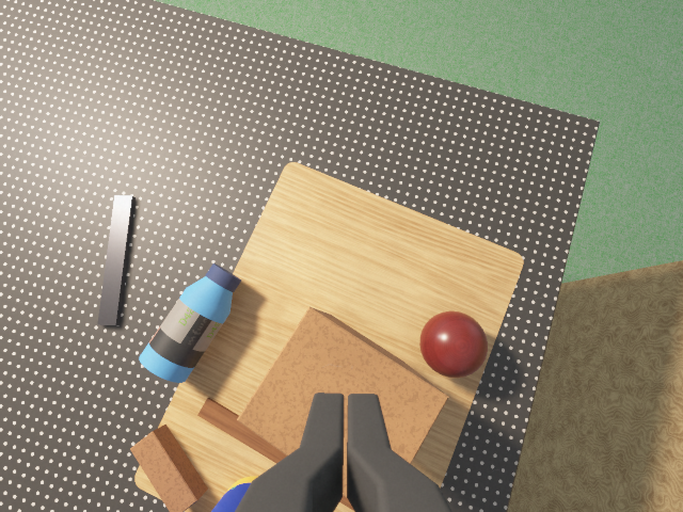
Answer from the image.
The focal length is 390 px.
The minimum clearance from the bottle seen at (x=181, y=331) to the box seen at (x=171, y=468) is 0.046m.
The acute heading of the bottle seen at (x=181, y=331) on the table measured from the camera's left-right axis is 58 deg.
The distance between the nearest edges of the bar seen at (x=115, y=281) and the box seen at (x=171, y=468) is 0.104m.
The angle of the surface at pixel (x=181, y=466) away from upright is 1 deg.
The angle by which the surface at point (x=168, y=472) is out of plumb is 90 deg.
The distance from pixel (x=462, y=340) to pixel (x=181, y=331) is 0.233m.
